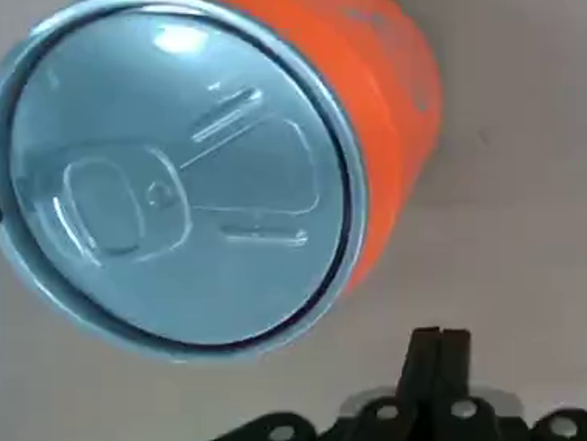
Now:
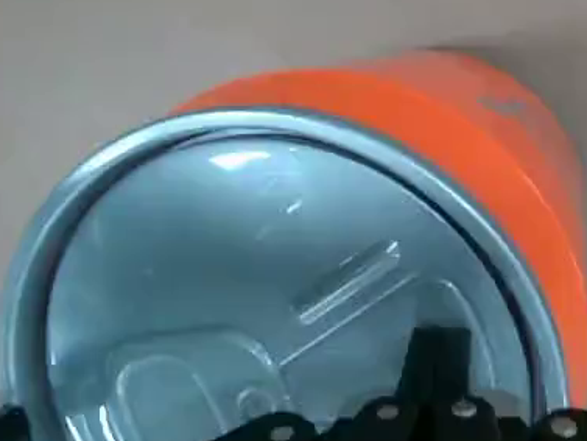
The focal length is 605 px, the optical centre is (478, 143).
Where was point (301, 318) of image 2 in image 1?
[194, 137]
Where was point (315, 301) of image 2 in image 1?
[204, 126]
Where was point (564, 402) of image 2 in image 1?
[361, 201]
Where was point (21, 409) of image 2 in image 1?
out of view
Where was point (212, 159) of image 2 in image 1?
[138, 26]
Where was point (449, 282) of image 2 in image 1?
[294, 123]
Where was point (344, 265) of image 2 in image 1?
[225, 104]
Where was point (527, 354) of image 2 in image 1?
[340, 170]
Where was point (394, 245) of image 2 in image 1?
[258, 93]
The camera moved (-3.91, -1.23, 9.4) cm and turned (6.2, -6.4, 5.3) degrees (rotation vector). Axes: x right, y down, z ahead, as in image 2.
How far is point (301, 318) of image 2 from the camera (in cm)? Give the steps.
In image 1: (194, 137)
Lens distortion: small
With the camera's turn undone = (194, 137) rotated by (-6.2, 6.4, -5.3) degrees = (275, 224)
Parallax in y = 224 − 318 = -94 px
Pixels from centre = 224 − 143 = 81 px
Depth = (focal length × move down − pixels from centre × move ahead) ÷ parallax = (605 × (-1.23) − 81 × 9.4) ÷ (-94) = (-744.15 − 761.4) ÷ (-94) = -1505.55 ÷ (-94) = 16.0 cm
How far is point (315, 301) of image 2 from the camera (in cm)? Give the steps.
In image 1: (204, 126)
Lens distortion: small
With the camera's turn undone = (204, 126) rotated by (-6.2, 6.4, -5.3) degrees = (283, 212)
Parallax in y = 212 − 301 = -89 px
Pixels from centre = 212 − 143 = 69 px
Depth = (focal length × move down − pixels from centre × move ahead) ÷ parallax = (605 × (-1.23) − 69 × 9.4) ÷ (-89) = (-744.15 − 648.6) ÷ (-89) = -1392.75 ÷ (-89) = 15.6 cm
